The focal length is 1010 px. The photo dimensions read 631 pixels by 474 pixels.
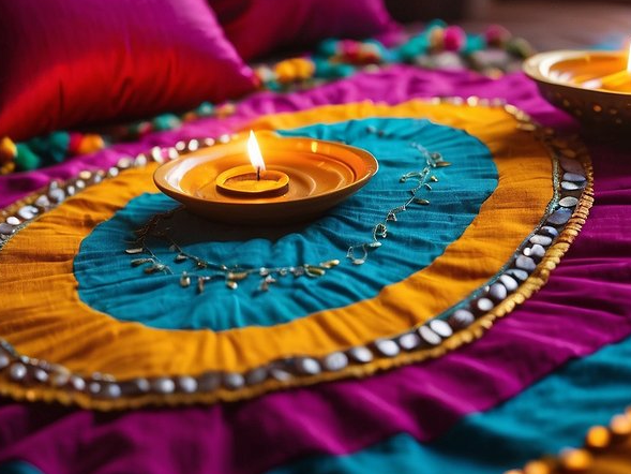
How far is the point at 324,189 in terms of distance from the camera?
1.02 meters

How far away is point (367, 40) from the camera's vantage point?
1.88 metres

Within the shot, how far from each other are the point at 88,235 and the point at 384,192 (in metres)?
0.31

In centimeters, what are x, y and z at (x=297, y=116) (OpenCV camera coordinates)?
(-2, -17, 138)

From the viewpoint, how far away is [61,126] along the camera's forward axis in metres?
1.38

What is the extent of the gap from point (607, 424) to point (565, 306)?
17 cm

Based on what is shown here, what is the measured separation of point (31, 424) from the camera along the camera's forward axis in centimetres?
73

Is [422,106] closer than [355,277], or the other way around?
[355,277]

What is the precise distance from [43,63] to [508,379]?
817mm

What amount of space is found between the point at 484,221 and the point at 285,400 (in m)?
0.35

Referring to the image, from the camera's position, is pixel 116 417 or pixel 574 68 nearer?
pixel 116 417

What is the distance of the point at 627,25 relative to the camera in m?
2.13

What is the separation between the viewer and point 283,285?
0.88 metres

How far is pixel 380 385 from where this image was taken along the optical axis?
29.3 inches

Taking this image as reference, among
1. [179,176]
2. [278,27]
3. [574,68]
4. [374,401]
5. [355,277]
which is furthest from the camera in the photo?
[278,27]

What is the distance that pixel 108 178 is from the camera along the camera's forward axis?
1164 mm

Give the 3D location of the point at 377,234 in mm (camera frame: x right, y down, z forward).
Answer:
(60, -3, 975)

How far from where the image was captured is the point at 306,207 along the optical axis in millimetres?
969

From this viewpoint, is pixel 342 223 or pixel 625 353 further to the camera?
pixel 342 223

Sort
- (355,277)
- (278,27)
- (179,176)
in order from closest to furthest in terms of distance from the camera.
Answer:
(355,277) < (179,176) < (278,27)

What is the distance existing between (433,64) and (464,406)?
104 centimetres

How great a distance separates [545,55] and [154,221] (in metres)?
0.62

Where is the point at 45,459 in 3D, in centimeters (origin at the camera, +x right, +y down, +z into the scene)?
(-18, 15, 68)
